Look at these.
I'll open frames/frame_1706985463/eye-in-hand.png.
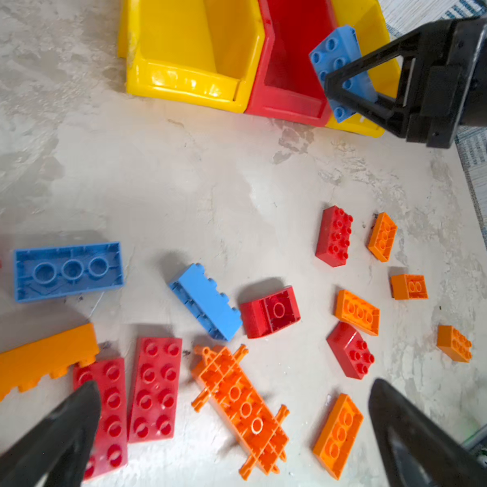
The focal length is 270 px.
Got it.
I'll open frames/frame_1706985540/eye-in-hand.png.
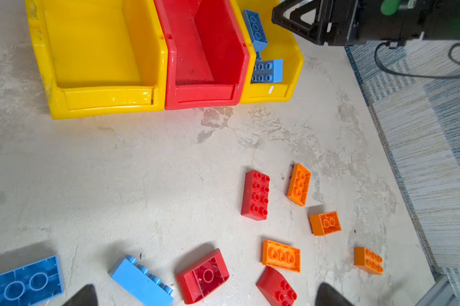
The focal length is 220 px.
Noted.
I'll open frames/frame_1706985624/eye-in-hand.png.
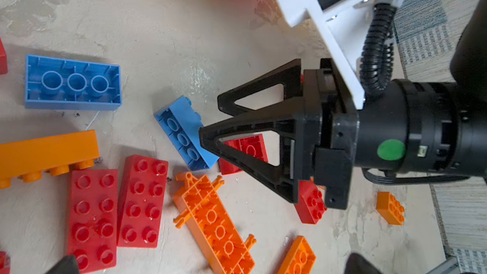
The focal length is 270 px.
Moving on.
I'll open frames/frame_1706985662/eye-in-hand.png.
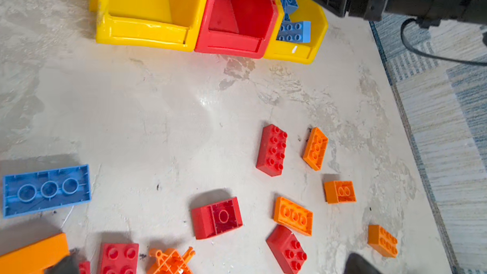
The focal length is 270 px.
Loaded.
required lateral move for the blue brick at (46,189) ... left
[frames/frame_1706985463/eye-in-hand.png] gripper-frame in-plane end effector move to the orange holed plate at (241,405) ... right 0.5 cm and down 12.4 cm
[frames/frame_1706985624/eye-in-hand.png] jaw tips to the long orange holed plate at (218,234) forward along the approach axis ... 10.7 cm
